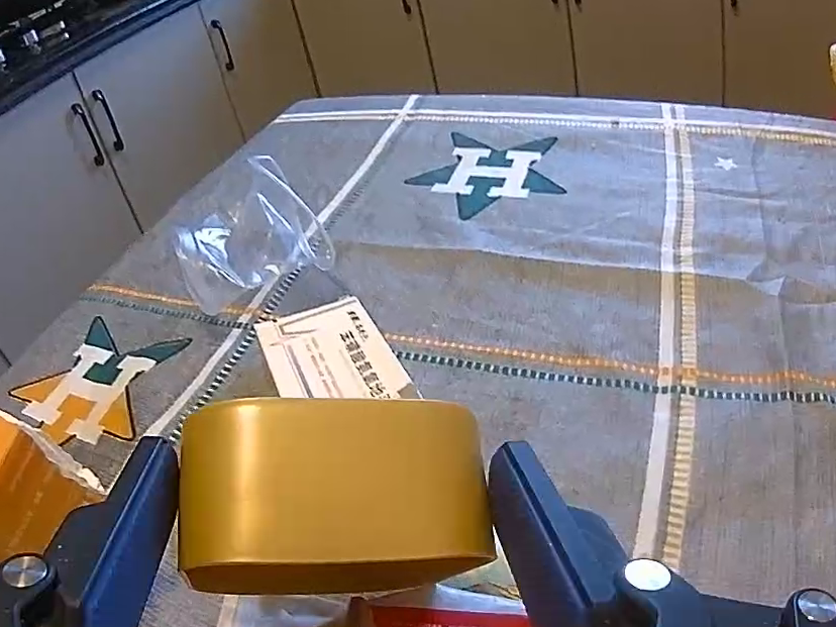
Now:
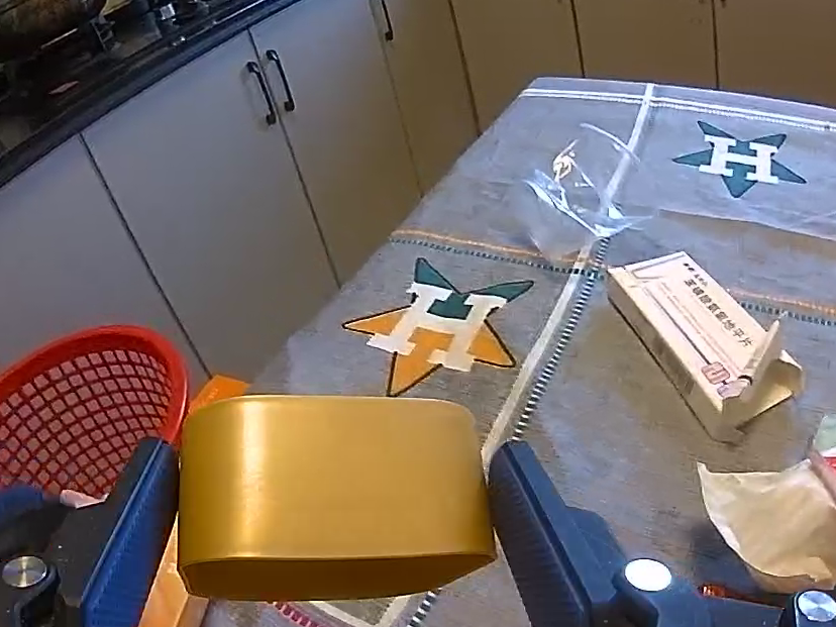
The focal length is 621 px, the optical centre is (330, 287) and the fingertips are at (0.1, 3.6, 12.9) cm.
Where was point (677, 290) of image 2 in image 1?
[327, 346]
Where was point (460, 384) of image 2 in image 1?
[84, 458]
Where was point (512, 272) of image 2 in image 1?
[175, 328]
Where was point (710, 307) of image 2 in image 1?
[360, 367]
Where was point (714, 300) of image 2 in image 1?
[368, 357]
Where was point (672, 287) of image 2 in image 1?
[323, 342]
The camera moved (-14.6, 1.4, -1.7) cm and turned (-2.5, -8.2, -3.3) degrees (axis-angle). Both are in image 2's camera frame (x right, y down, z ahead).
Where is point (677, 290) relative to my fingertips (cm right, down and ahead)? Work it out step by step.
In image 1: (327, 346)
Lens distortion: too large to triangulate
Depth by eye ~ 28.8 cm
Right of the camera ~ 18.2 cm
Down from the camera ~ 0.1 cm
Offset = (right, down, depth) - fingertips = (18.2, 0.1, 28.8) - (0.1, 3.6, 12.9) = (18.1, -3.5, 15.9) cm
Between the fingers? no
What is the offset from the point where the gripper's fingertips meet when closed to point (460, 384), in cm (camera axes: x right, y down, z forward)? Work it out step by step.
In image 1: (84, 458)
Lens distortion: too large to triangulate
Depth by eye ~ 30.2 cm
Right of the camera ~ 6.5 cm
Down from the camera ~ 4.8 cm
Offset = (right, down, depth) - fingertips = (6.5, 4.8, 30.2) - (0.1, 3.6, 12.9) = (6.4, 1.2, 17.3) cm
Between the fingers? no
